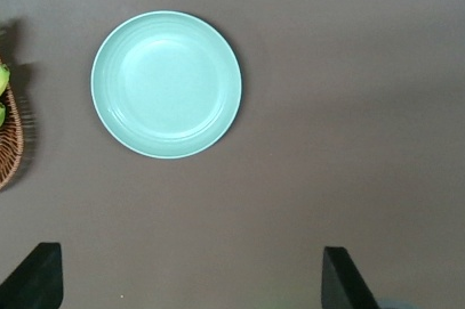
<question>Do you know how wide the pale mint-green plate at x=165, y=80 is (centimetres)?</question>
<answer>19.6</answer>
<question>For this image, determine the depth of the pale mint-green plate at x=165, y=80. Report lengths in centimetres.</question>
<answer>60.0</answer>
